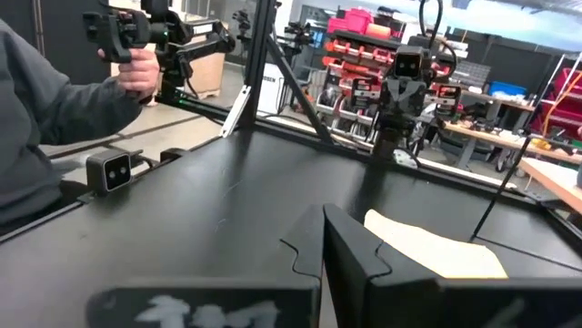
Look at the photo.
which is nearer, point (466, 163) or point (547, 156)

point (547, 156)

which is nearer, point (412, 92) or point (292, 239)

point (292, 239)

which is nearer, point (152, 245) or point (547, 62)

point (152, 245)

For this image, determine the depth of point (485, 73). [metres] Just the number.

3.56

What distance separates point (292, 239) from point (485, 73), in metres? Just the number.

4.36

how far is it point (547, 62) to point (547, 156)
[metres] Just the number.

2.26

